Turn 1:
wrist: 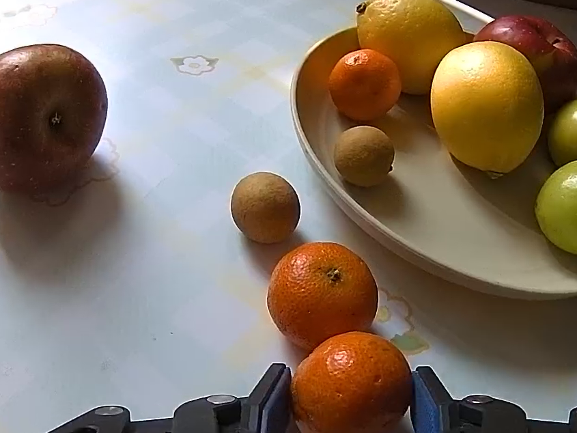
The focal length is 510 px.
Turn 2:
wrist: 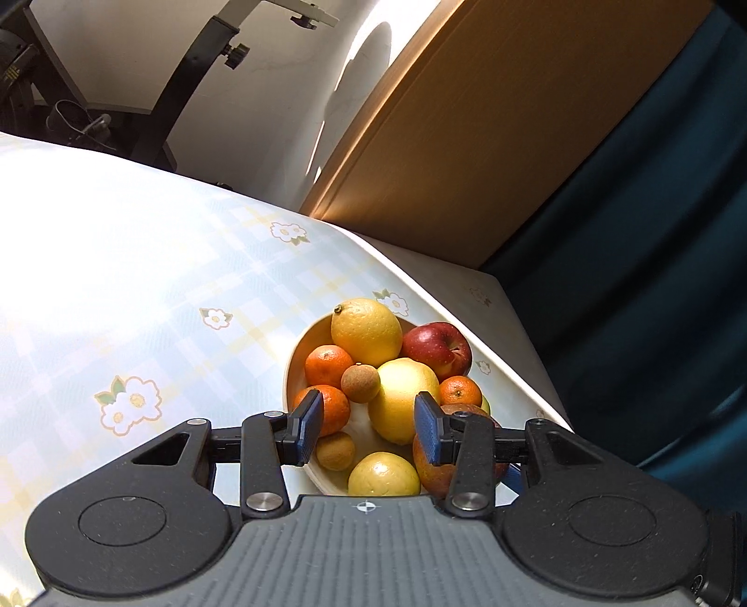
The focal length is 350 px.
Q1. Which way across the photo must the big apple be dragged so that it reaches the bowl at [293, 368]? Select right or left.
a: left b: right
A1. a

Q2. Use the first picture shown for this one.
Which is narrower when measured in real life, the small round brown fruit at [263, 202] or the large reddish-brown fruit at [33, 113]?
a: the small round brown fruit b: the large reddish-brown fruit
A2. a

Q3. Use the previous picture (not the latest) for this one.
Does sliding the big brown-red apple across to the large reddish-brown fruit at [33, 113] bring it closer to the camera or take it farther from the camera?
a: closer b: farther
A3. a

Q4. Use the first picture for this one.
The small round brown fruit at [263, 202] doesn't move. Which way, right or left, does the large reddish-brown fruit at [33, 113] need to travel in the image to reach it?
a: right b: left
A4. a

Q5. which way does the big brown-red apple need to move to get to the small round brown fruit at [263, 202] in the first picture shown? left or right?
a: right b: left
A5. b

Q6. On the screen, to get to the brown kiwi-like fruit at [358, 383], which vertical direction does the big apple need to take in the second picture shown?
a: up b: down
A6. a

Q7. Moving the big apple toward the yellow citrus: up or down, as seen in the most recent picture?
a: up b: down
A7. a

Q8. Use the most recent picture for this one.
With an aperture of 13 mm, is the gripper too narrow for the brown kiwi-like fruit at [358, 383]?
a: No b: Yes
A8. b

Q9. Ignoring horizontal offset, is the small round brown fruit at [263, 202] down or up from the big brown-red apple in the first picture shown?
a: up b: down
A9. b

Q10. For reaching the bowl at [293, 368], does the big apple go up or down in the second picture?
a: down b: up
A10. b

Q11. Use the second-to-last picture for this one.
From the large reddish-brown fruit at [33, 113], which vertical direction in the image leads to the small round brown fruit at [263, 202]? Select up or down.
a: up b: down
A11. b

